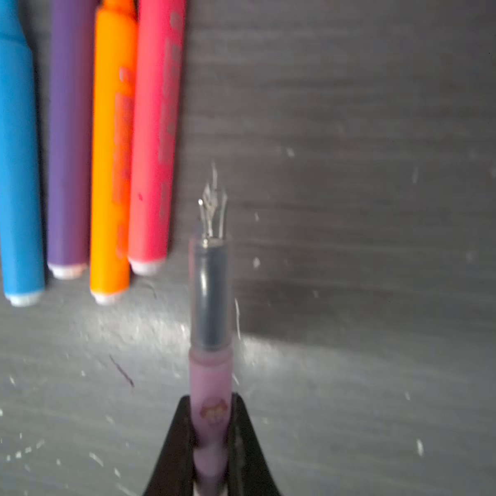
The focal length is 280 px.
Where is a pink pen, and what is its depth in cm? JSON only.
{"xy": [160, 38], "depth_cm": 8.9}
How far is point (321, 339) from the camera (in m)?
0.115
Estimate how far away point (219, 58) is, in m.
0.098
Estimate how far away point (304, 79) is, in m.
0.095
